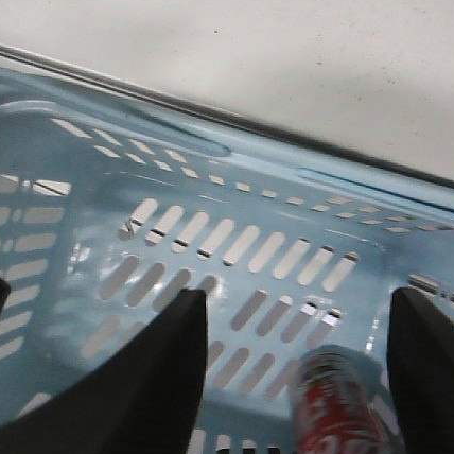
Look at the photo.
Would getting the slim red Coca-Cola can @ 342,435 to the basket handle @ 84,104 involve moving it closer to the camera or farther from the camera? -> closer
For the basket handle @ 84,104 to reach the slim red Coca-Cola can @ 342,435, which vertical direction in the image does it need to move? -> down
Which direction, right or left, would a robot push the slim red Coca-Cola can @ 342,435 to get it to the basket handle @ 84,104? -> left
